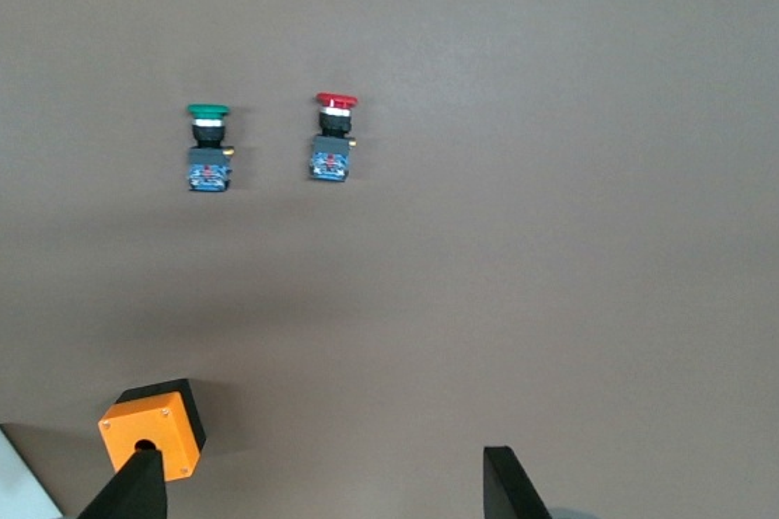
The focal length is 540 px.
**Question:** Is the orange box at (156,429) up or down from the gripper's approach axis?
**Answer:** down

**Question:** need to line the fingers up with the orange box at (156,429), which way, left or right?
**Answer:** left

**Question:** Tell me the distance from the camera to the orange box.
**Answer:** approximately 51.9 centimetres

